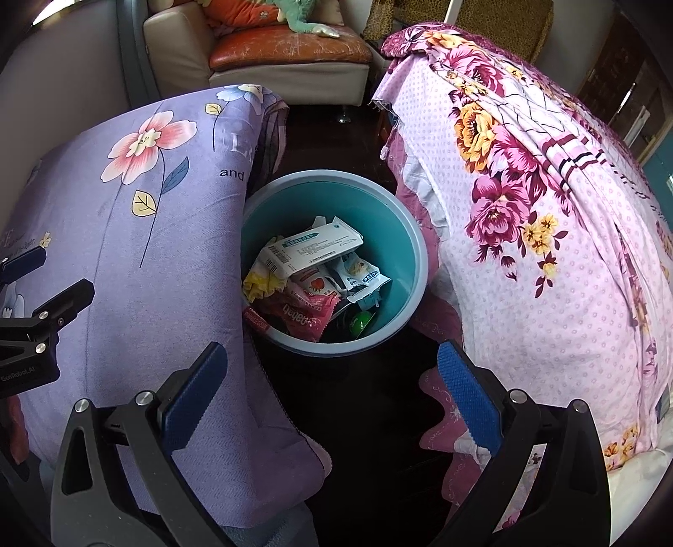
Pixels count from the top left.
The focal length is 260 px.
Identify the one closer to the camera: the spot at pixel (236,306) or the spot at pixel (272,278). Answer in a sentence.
The spot at pixel (236,306) is in front.

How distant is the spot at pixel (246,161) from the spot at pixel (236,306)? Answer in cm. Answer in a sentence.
That's roughly 17.8 cm.

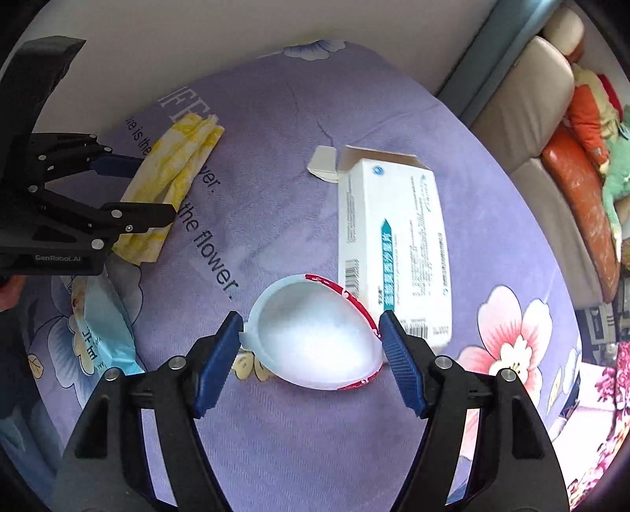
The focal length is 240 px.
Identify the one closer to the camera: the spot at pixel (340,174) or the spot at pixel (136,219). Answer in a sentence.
The spot at pixel (136,219) is in front.

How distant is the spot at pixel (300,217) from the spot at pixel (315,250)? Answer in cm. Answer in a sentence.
That's roughly 2.6 cm.

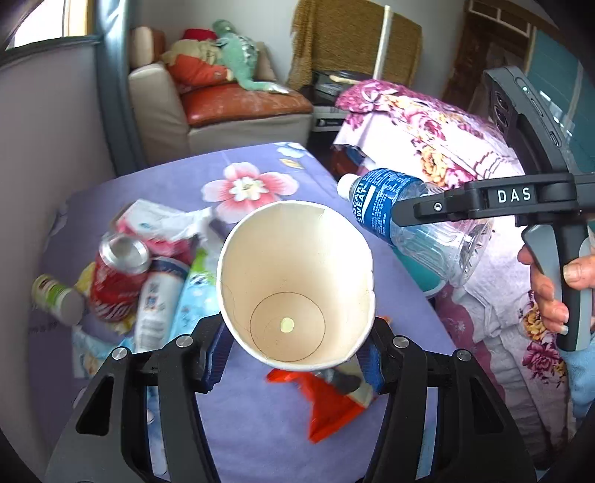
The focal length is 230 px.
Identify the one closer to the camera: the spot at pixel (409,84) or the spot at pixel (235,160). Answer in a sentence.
The spot at pixel (235,160) is in front.

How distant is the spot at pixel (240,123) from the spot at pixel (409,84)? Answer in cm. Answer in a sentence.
That's roughly 178.5 cm.

